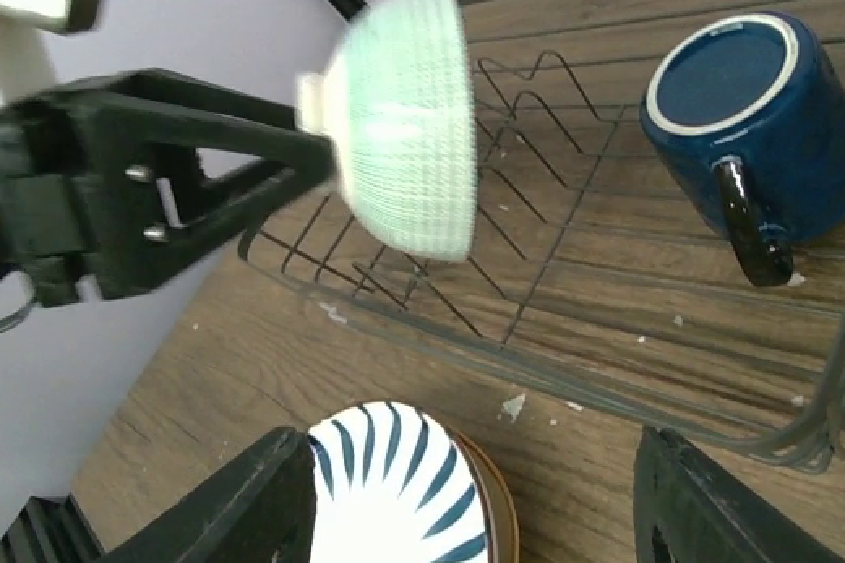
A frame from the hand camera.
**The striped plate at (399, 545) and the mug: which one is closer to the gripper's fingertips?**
the mug

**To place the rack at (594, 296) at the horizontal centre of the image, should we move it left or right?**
left

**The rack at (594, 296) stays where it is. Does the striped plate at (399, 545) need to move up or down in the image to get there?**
up

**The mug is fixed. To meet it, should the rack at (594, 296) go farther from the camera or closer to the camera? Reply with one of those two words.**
closer

